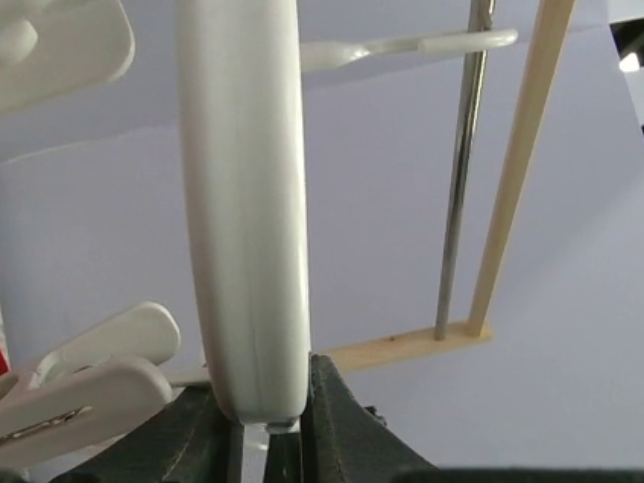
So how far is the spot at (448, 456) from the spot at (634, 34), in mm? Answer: 2653 millimetres
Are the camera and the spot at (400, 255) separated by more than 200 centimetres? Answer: No
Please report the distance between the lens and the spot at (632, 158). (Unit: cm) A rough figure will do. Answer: 85 centimetres
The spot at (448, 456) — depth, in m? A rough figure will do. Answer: 0.80 metres
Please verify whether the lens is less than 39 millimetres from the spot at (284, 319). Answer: No
